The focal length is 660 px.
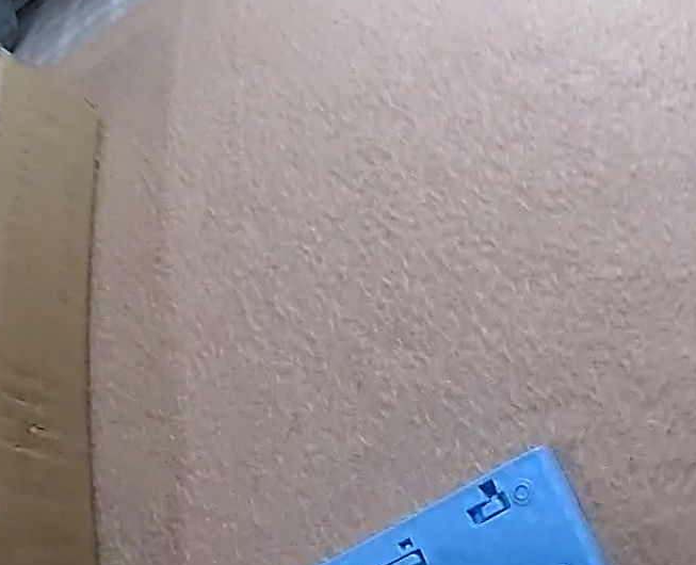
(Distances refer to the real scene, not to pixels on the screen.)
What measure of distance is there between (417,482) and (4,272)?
15.3 cm

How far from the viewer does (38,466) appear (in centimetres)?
18.8

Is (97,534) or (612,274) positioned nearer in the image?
(612,274)

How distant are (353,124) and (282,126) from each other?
2.9 cm

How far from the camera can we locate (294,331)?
193mm

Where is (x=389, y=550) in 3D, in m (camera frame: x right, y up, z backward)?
(0.010, -0.063, -0.147)

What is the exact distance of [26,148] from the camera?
9.29 inches

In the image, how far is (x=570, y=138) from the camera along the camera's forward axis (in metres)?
0.17

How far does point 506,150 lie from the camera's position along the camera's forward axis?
0.18 metres

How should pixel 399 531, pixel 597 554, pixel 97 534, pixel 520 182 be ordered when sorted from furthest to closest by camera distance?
pixel 97 534 → pixel 520 182 → pixel 399 531 → pixel 597 554

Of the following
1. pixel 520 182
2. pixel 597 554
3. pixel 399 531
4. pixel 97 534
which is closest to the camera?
pixel 597 554

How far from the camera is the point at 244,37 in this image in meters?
0.27

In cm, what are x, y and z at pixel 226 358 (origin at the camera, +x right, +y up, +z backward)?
(-3.8, -2.3, -20.2)

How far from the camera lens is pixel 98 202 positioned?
0.27 metres

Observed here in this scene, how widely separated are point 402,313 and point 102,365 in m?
0.12

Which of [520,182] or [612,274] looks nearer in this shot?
[612,274]

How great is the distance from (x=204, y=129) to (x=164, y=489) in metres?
0.14

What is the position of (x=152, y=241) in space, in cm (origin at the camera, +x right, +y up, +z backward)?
(-7.2, 1.8, -24.2)

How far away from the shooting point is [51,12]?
41.9 centimetres

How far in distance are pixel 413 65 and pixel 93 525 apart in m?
0.19

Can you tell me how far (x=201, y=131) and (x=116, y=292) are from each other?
0.07 m

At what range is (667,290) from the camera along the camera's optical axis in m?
0.15

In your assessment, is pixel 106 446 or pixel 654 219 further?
pixel 106 446
